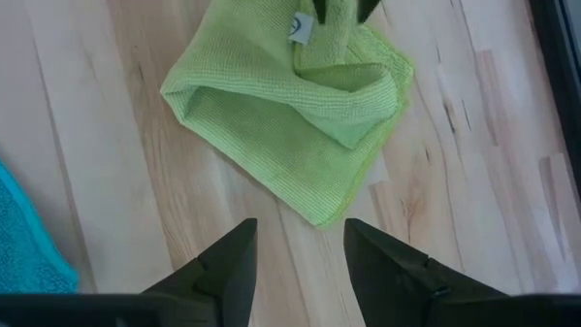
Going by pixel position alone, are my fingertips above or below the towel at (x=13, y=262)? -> Above.
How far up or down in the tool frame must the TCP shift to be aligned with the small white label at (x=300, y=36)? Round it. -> 3 in up.
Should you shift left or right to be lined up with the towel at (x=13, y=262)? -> Left.
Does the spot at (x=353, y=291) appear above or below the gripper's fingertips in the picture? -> Below.
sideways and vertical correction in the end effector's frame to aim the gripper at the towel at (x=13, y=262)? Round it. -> 6 in left, 2 in down.
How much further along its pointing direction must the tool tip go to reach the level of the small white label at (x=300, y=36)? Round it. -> About 6 in.
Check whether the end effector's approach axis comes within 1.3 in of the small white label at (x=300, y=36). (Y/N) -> N.
